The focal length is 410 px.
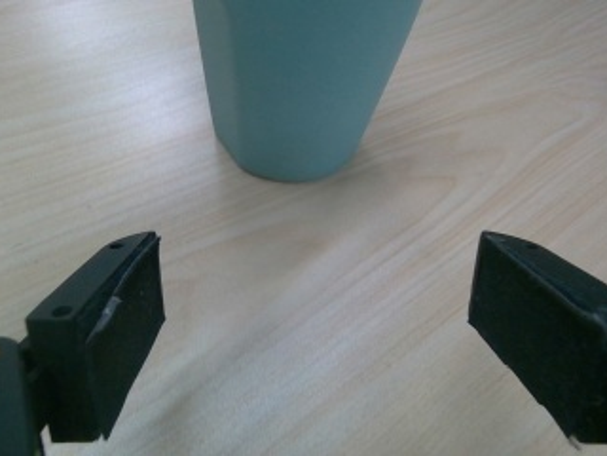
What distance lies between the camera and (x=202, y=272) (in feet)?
0.501

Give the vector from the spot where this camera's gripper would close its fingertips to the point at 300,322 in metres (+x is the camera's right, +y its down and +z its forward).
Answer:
(-0.003, 0.026, 0.033)

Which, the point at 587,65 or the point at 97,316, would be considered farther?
the point at 587,65

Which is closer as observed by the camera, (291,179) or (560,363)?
(560,363)

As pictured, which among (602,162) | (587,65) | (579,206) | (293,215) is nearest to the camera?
(293,215)

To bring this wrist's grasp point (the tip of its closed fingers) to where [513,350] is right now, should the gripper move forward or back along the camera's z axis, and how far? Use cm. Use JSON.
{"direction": "back", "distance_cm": 2.8}

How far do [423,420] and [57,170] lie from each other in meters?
0.174

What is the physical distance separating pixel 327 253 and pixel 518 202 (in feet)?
0.332

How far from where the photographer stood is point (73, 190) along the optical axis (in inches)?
6.58

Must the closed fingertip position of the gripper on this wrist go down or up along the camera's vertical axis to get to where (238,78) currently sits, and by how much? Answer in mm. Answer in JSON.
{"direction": "up", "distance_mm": 62}

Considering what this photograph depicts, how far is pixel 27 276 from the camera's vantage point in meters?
0.141

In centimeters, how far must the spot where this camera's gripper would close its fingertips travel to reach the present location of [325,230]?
6.1

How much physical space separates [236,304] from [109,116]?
122mm

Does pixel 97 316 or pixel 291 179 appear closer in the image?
pixel 97 316

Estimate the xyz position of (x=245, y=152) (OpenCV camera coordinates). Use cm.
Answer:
(-2.5, -3.2, 17.7)

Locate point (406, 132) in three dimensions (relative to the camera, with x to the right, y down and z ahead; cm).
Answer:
(5.4, -5.1, 22.3)

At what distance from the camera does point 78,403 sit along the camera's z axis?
0.209 feet

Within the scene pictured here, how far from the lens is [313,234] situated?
0.562ft

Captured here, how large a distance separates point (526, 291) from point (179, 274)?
113mm

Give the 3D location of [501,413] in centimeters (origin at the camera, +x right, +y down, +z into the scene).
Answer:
(6.4, 6.0, 13.8)

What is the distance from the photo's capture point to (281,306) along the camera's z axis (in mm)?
149

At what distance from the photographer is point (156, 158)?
0.608 ft

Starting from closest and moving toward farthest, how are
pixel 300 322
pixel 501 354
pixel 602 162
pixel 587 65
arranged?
pixel 501 354, pixel 300 322, pixel 602 162, pixel 587 65

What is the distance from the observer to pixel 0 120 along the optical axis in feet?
0.611

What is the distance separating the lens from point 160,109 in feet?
0.679

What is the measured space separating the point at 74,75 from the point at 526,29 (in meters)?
0.320

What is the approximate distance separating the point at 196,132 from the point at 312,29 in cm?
9.3
